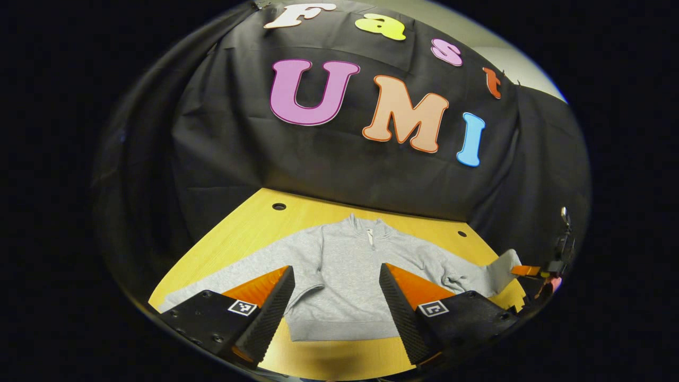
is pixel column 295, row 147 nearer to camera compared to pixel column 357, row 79 No.
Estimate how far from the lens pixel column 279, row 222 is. Around 51 cm.
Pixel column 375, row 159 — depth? Around 61 cm.
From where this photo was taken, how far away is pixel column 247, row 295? Around 8 cm.
